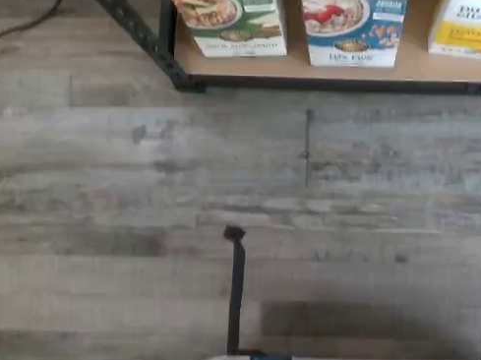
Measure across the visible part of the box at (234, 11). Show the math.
True size ~ 13.0 cm
Edge pixels: (179, 11), (282, 11)
Size in pixels = 282 - 179 = 103 px
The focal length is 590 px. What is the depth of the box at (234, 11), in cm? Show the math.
Depth = focal length * true size / size in pixels = 590 * 13.0 / 103 = 74.5 cm
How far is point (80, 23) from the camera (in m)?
1.01
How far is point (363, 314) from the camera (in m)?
0.94
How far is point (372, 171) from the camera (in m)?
0.95
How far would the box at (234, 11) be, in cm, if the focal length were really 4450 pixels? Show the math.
Depth = focal length * true size / size in pixels = 4450 * 13.0 / 103 = 561.7 cm
